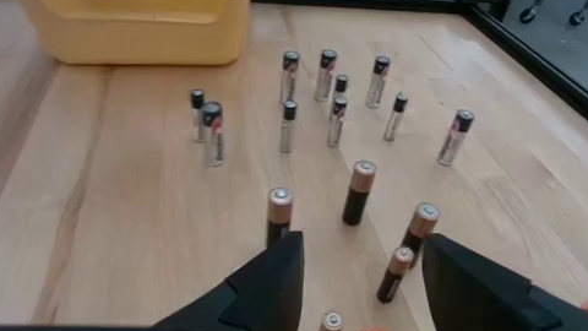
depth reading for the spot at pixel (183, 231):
24.5 cm
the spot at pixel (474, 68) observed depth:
45.3 cm
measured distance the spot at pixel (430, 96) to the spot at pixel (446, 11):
26.2 cm
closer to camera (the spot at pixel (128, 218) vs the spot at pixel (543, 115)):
The spot at pixel (128, 218)
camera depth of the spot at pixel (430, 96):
39.4 cm
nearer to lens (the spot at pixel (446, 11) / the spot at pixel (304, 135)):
The spot at pixel (304, 135)
